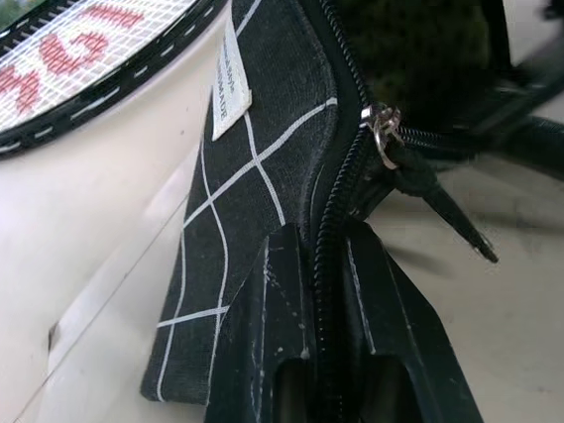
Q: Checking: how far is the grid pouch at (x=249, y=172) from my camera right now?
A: 13.1 centimetres.
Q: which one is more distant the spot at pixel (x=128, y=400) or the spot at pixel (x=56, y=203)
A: The spot at pixel (x=56, y=203).
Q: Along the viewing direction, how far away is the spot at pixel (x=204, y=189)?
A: 17.1 centimetres.
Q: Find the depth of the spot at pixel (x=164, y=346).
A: 15.1 centimetres.
